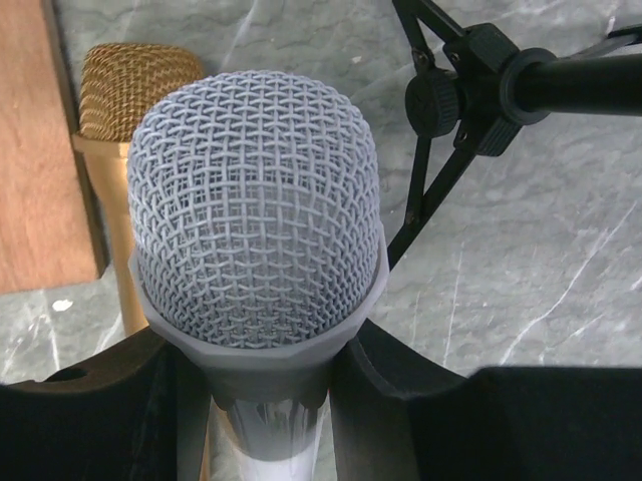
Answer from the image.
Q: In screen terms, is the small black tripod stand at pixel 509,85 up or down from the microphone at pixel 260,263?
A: up
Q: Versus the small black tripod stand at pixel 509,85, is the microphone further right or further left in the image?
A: left
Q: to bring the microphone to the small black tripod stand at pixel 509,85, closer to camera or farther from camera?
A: farther
